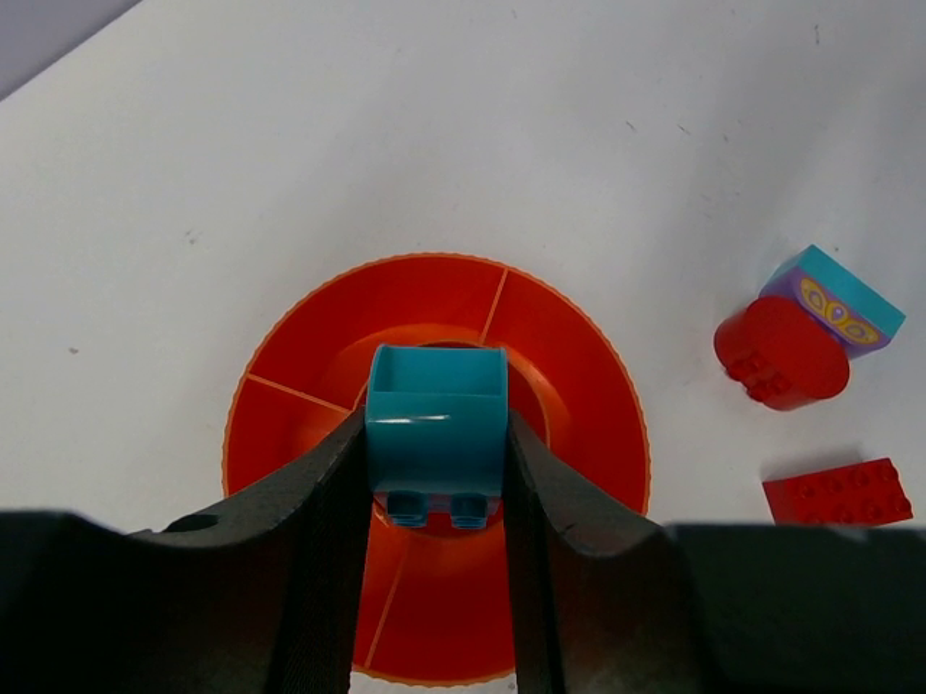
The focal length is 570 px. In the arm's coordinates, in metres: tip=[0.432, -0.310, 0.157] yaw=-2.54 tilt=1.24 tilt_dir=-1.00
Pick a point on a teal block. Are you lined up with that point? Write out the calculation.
Teal block: pixel (436, 412)
Going straight down, the gripper lands at: (438, 417)
Error right in the picture: about -0.002 m
Error up in the picture: about -0.005 m
Picture right, in the arm's axes = (cos(yaw), sin(yaw)) = (cos(-2.54), sin(-2.54)) = (-0.824, -0.566)
Picture up, in the arm's axes = (-sin(yaw), cos(yaw)) = (0.566, -0.824)
Move = error right * picture right + error up * picture up = -0.002 * (-0.824, -0.566) + (-0.005) * (0.566, -0.824) = (-0.001, 0.005) m
Goal = tip + move = (0.432, -0.310) + (-0.001, 0.005) = (0.431, -0.305) m
Distance to move = sqrt((-0.001)^2 + 0.005^2) = 0.005 m
Lined up (within 0.02 m)? 0.005 < 0.02, so yes
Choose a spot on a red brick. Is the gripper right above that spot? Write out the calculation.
Red brick: pixel (847, 492)
Going straight down, the gripper lands at: (438, 417)
Error right in the picture: about 0.213 m
Error up in the picture: about -0.001 m
Picture right, in the arm's axes = (cos(yaw), sin(yaw)) = (cos(-2.54), sin(-2.54)) = (-0.824, -0.566)
Picture up, in the arm's axes = (-sin(yaw), cos(yaw)) = (0.566, -0.824)
Move = error right * picture right + error up * picture up = 0.213 * (-0.824, -0.566) + (-0.001) * (0.566, -0.824) = (-0.176, -0.120) m
Goal = tip + move = (0.432, -0.310) + (-0.176, -0.120) = (0.256, -0.430) m
Distance to move = sqrt((-0.176)^2 + (-0.120)^2) = 0.213 m
Lined up (within 0.02 m)? 0.213 >= 0.02, so no
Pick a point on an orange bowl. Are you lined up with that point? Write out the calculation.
Orange bowl: pixel (579, 333)
Going straight down, the gripper lands at: (438, 417)
Error right in the picture: about 0.056 m
Error up in the picture: about 0.049 m
Picture right, in the arm's axes = (cos(yaw), sin(yaw)) = (cos(-2.54), sin(-2.54)) = (-0.824, -0.566)
Picture up, in the arm's axes = (-sin(yaw), cos(yaw)) = (0.566, -0.824)
Move = error right * picture right + error up * picture up = 0.056 * (-0.824, -0.566) + 0.049 * (0.566, -0.824) = (-0.018, -0.072) m
Goal = tip + move = (0.432, -0.310) + (-0.018, -0.072) = (0.414, -0.382) m
Distance to move = sqrt((-0.018)^2 + (-0.072)^2) = 0.074 m
Lined up (within 0.02 m)? 0.074 >= 0.02, so no
